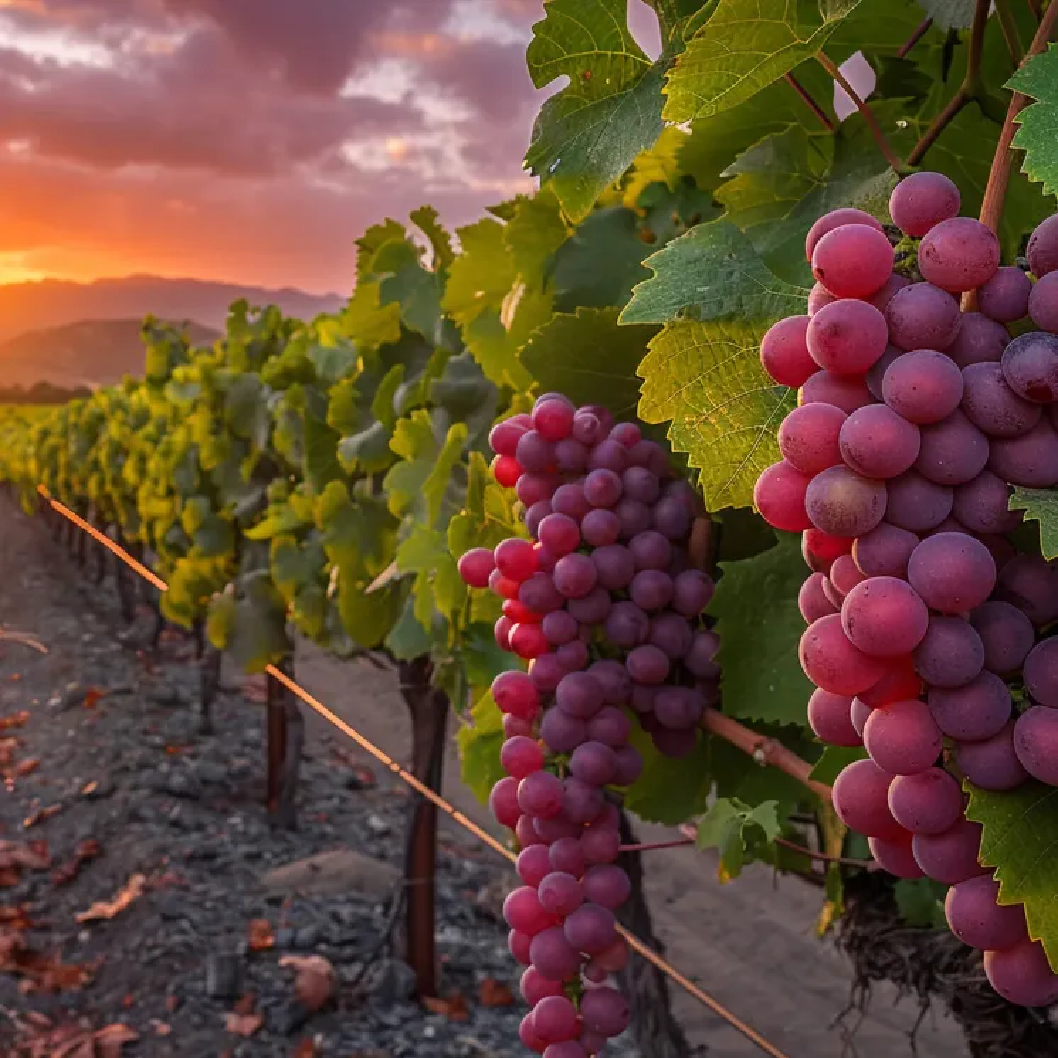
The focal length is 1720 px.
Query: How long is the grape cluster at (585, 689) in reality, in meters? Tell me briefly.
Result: 0.253 m or so.
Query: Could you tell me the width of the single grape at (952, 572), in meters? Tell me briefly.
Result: The single grape at (952, 572): about 0.021 m.
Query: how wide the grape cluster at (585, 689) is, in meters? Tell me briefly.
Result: roughly 0.086 m
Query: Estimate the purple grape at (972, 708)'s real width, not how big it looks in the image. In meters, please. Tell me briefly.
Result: Somewhere near 0.018 m.
